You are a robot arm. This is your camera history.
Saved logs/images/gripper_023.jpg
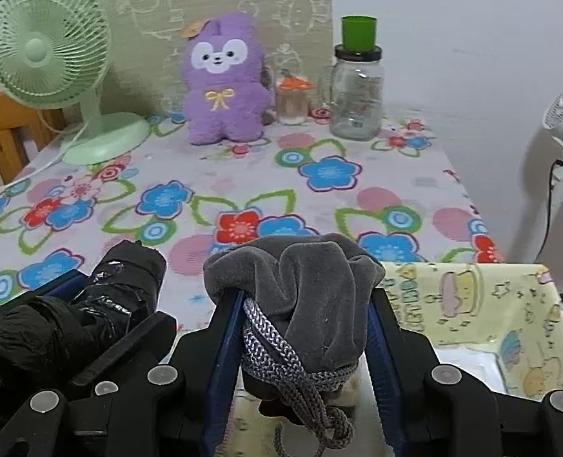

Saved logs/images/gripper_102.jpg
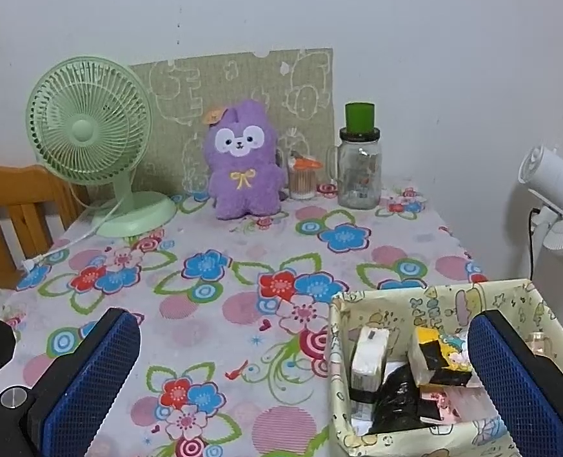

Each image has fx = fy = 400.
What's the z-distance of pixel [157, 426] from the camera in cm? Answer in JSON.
{"answer_cm": 33.5}
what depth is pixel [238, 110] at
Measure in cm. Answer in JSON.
{"answer_cm": 74.6}
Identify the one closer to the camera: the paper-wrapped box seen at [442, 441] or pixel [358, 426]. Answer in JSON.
{"answer": "paper-wrapped box seen at [442, 441]"}
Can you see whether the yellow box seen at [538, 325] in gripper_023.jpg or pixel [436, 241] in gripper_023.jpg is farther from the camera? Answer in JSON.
{"answer": "pixel [436, 241] in gripper_023.jpg"}
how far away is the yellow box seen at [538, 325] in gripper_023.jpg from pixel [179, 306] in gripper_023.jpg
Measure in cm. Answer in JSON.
{"answer_cm": 30.1}
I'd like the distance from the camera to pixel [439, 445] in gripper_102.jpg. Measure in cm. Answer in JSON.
{"answer_cm": 20.4}
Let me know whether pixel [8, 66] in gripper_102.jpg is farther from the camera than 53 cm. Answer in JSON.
{"answer": true}
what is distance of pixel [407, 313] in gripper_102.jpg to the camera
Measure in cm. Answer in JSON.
{"answer_cm": 34.4}
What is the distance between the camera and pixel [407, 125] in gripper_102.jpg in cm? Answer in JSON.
{"answer_cm": 78.7}
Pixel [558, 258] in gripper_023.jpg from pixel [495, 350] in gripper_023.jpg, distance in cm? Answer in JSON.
{"answer_cm": 92.1}
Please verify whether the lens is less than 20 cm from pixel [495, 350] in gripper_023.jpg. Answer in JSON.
{"answer": false}
